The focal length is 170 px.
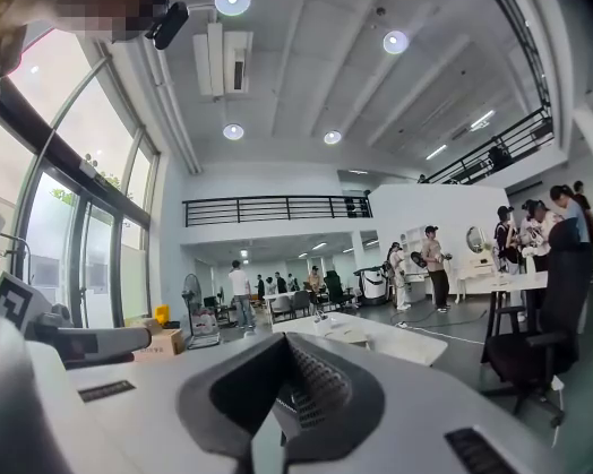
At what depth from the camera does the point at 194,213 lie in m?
4.30

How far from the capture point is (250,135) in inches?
202.74

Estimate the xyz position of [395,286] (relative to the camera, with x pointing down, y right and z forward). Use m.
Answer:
(1.129, 2.311, 3.560)

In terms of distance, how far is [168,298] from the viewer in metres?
2.83

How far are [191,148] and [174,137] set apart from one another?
512mm

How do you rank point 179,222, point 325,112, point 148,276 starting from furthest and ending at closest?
point 325,112
point 179,222
point 148,276

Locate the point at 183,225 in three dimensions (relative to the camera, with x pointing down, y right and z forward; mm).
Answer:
(-346, -3068, 4140)

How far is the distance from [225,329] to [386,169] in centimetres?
817.9

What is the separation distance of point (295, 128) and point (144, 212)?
16.700 feet

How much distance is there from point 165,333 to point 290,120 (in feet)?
20.61

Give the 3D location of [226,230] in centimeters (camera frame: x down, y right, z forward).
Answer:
(-19.5, -184.0, 431.2)

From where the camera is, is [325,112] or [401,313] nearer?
[401,313]

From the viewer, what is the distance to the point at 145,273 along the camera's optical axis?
255.1 centimetres

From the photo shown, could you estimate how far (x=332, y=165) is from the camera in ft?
19.28

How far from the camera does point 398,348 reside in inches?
24.10

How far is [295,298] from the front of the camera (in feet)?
11.76

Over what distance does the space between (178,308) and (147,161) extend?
3.50m

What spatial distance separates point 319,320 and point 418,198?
430.9cm

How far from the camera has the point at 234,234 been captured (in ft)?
14.24

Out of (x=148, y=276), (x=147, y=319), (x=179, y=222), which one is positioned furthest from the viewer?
(x=179, y=222)

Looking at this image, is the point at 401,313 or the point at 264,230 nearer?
the point at 401,313

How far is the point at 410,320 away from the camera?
2.55m

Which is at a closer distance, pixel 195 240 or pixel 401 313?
pixel 401 313
